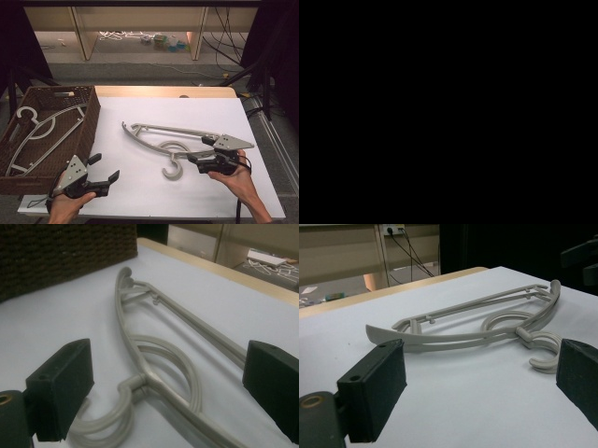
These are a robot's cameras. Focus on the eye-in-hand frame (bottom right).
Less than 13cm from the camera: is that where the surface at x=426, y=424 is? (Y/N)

N.

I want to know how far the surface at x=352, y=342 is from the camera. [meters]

0.338m from the camera.

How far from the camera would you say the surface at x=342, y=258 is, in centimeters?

Close to 151.6cm.

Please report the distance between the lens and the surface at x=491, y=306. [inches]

That's 17.2in.

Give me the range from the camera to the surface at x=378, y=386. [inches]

3.0in, roughly.

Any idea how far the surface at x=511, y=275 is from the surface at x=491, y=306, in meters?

That's roughly 0.228m.

